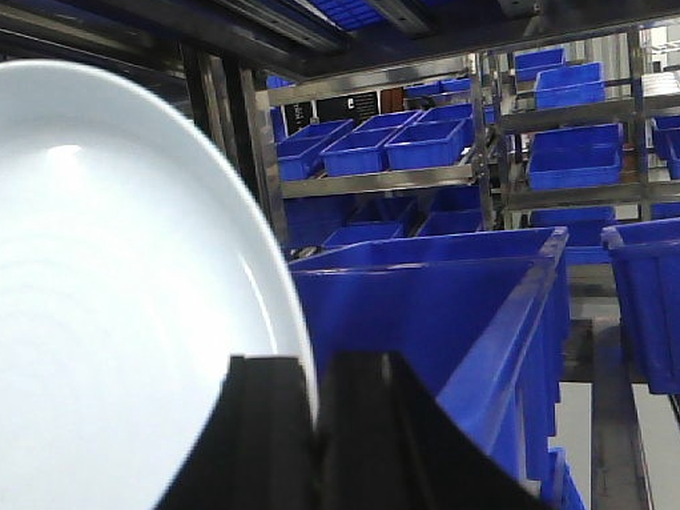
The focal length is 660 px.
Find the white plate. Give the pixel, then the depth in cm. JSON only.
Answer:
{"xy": [57, 348], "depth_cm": 18.4}

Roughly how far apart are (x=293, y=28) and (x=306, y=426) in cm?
85.1

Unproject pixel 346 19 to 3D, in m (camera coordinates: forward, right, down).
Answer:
(0.955, 0.010, -0.346)

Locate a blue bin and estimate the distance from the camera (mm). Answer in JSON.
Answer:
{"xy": [443, 320], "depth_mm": 664}

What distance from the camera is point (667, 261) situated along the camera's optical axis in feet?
2.337

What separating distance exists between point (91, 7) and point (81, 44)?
271 millimetres

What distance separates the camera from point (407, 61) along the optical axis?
999 millimetres

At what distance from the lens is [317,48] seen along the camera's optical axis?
3.276 ft

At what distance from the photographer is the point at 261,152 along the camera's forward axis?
3.327 feet

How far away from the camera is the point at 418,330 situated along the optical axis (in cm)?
67.2

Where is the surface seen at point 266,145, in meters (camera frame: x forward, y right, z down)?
(1.026, -0.115, -0.172)

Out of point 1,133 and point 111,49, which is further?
point 111,49

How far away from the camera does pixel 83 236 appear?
0.608 ft

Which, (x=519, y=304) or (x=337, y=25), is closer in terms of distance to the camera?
(x=519, y=304)

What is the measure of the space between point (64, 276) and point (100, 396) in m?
0.035

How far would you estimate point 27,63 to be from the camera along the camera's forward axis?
170 mm

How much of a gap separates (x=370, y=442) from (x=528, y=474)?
0.461 metres

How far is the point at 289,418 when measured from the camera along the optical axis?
0.103m

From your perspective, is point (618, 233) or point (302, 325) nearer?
point (302, 325)
